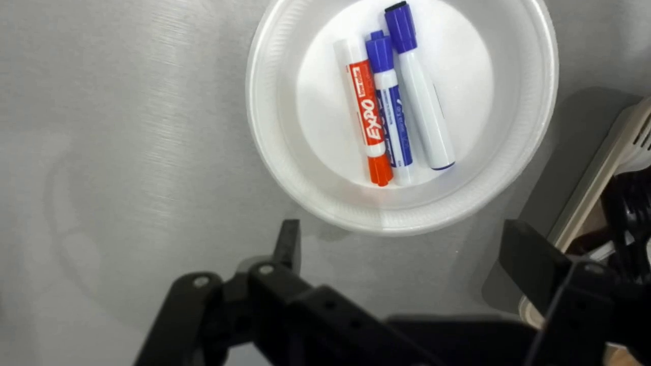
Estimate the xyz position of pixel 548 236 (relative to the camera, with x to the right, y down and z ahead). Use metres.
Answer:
(0.195, 0.046, 0.330)

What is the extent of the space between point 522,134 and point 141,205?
1.087 feet

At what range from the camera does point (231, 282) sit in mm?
118

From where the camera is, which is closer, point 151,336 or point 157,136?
point 151,336

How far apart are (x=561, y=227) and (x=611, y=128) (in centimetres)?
8.6

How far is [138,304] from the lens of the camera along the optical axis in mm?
395

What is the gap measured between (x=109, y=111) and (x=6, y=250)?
19.8 centimetres

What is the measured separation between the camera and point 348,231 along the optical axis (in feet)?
1.15

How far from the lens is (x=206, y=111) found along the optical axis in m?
0.31

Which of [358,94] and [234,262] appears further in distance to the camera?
[234,262]

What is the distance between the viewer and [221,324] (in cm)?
11.1

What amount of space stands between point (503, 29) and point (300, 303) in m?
0.26

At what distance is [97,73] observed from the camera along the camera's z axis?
0.30 meters

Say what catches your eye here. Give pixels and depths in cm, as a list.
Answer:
- blue cap [402,29]: 26.3 cm
- round white plate [261,101]: 28.6 cm

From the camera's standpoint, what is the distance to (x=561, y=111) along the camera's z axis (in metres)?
0.30

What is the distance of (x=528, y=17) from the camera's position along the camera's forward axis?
25.1 centimetres

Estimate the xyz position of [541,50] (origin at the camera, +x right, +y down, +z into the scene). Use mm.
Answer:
(147, -93, 257)

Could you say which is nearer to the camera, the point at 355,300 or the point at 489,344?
the point at 489,344
